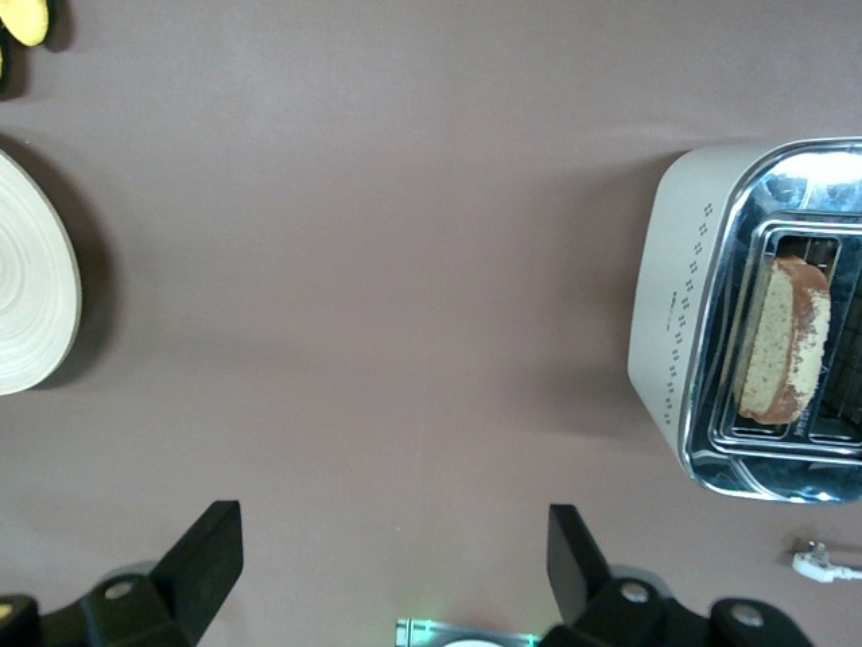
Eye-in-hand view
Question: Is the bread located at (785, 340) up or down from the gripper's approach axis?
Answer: up

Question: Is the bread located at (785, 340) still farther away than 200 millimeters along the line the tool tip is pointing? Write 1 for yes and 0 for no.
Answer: 0

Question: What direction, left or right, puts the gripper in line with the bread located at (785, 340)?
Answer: right

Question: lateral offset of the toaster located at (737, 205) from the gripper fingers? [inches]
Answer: right: 7.9 inches

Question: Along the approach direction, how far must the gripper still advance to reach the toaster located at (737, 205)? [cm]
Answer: about 16.8 centimeters

